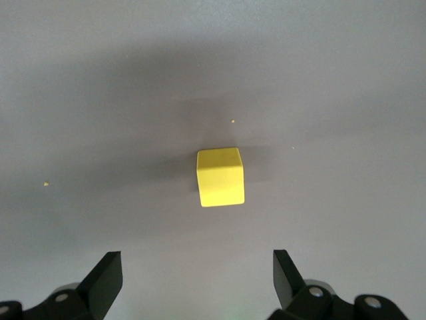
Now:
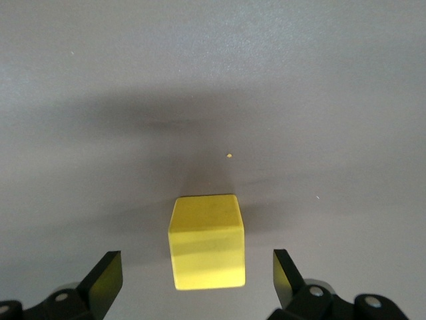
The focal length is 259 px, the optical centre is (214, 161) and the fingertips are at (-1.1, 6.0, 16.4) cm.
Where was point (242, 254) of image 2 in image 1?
[242, 183]
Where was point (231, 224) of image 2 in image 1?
[235, 165]
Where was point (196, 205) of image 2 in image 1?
[211, 154]
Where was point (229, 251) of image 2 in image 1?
[234, 182]
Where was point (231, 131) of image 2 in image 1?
[234, 104]
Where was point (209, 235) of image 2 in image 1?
[222, 171]
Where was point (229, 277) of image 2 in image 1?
[235, 197]
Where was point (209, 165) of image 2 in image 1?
[219, 128]
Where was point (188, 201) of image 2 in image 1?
[206, 152]
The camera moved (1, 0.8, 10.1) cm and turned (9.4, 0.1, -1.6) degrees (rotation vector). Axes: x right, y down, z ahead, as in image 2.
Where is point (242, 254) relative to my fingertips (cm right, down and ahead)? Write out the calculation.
Match in image 1: (242, 183)
Lens distortion: small
Without the rotation = (242, 183) rotated by (-9.4, -0.1, 1.6) degrees = (241, 228)
Disparity in y = 228 − 254 = -26 px
Pixels from centre = 228 − 161 = 67 px
Depth = (focal length × move down − pixels from centre × move ahead) / disparity = (259 × 0.8 − 67 × 10.1) / (-26) = (207.2 − 676.7) / (-26) = -469.5 / (-26) = 18.1 cm
Right of the camera = (x − centre x) × depth / focal length = (242 − 214) × 18.1 / 259 = 2.0 cm
Down from the camera = (y − centre y) × depth / focal length = (254 − 161) × 18.1 / 259 = 6.5 cm
Offset = (right, down, depth) − fingertips = (2.0, 6.5, 18.1) − (-1.1, 6.0, 16.4) = (3.1, 0.5, 1.7) cm
Between the fingers? no
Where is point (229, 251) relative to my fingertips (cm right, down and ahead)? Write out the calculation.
Match in image 1: (234, 182)
Lens distortion: small
Without the rotation = (234, 182) rotated by (-9.4, -0.1, 1.6) degrees = (233, 226)
Disparity in y = 226 − 251 = -25 px
Pixels from centre = 226 − 161 = 65 px
Depth = (focal length × move down − pixels from centre × move ahead) / disparity = (259 × 0.8 − 65 × 10.1) / (-25) = (207.2 − 656.5) / (-25) = -449.3 / (-25) = 18.0 cm
Right of the camera = (x − centre x) × depth / focal length = (229 − 214) × 18.0 / 259 = 1.0 cm
Down from the camera = (y − centre y) × depth / focal length = (251 − 161) × 18.0 / 259 = 6.3 cm
Offset = (right, down, depth) − fingertips = (1.0, 6.3, 18.0) − (-1.1, 6.0, 16.4) = (2.1, 0.3, 1.6) cm
Between the fingers? no
